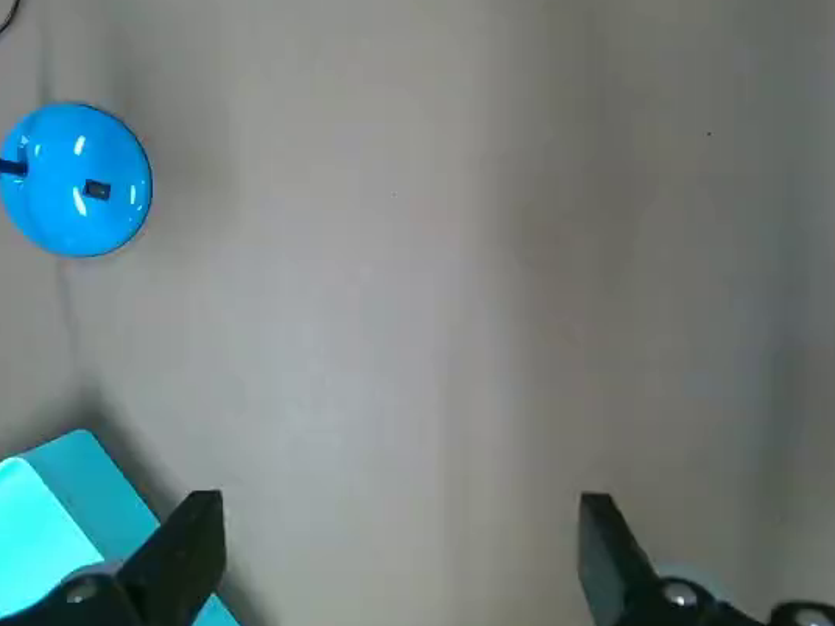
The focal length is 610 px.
**How far is the screw at pixel <810, 620> from the end effector fingertips? No need to be exact.**
Around 9 cm.

